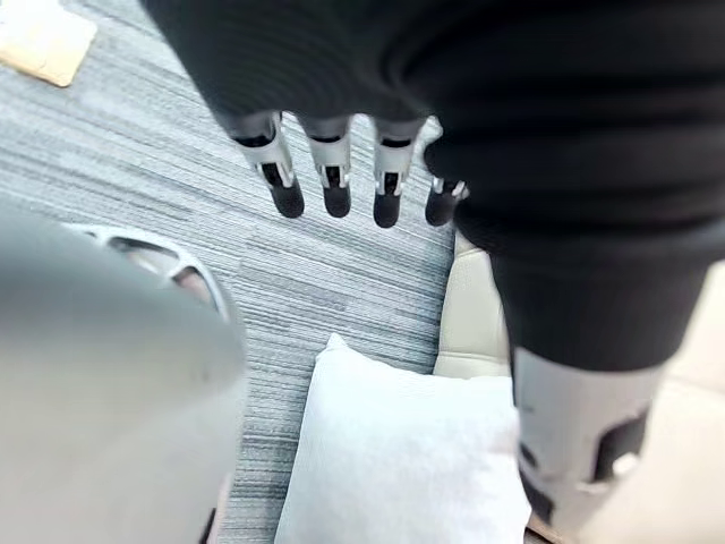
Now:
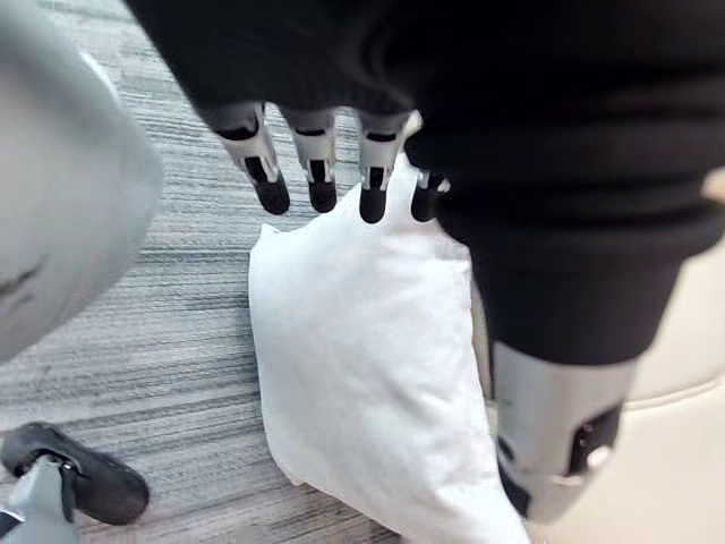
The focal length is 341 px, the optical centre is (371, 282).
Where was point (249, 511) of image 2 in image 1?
out of view
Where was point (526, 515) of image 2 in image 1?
on the gripper
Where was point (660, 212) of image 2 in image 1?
on the gripper
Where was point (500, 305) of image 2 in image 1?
on the gripper
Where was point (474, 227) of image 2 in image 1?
on the gripper
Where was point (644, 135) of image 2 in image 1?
on the gripper
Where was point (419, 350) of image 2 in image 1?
out of view
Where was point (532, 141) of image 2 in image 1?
on the gripper
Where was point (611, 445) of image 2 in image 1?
on the gripper
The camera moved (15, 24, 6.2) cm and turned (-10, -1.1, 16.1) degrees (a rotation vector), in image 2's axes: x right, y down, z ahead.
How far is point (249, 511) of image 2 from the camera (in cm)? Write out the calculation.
Same point in image 1: out of view, so can't triangulate
Estimated depth ~ 51.0 cm
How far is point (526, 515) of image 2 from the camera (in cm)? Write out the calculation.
Same point in image 1: it moves with the camera, so can't triangulate
Estimated depth ~ 8.7 cm
